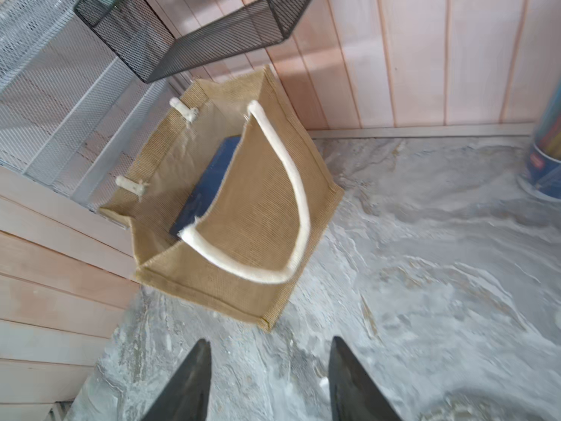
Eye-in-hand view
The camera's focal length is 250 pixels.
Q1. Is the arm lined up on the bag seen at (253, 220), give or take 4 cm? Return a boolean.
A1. False

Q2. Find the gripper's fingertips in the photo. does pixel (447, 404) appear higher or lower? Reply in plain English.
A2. Pixel (447, 404) is lower in the photo.

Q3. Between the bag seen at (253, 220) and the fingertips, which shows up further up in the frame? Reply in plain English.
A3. The bag seen at (253, 220) is further up in the frame.

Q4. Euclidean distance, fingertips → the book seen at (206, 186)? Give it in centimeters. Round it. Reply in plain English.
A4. It measures 35 cm.

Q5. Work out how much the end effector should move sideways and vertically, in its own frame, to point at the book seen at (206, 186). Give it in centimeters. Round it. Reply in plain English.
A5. Shift 11 cm to the left and 7 cm down.

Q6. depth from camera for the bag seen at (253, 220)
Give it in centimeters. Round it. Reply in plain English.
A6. I'd say 32 cm.

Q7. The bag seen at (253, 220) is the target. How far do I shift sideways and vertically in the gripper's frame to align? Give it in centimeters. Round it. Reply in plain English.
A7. The sideways and vertical offset from the gripper's axis to the bag seen at (253, 220) is 3 cm to the left and 7 cm down.

